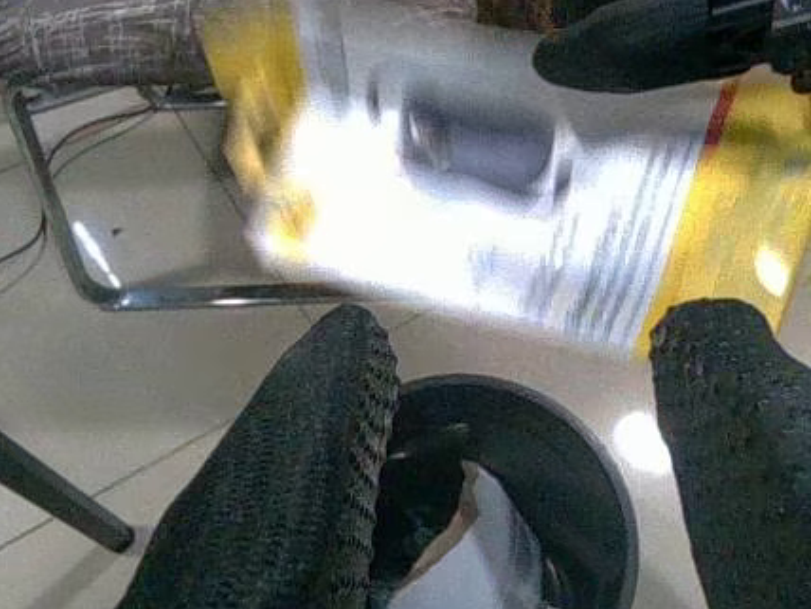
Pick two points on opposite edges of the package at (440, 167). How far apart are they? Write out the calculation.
Physical span ≈ 19.3 cm
Edges: (230, 129), (808, 235)
Span in pixels = √((808 − 230)² + (235 − 129)²) = 588 px
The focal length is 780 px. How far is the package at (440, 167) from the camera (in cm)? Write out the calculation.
Depth = focal length × physical span ÷ span in pixels = 780 × 19.3 ÷ 588 = 25.6 cm
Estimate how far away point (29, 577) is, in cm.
79.3
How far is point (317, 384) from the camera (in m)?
0.080
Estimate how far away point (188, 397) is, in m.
0.889
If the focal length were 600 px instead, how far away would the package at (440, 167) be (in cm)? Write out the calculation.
Depth = focal length × physical span ÷ span in pixels = 600 × 19.3 ÷ 588 = 19.7 cm
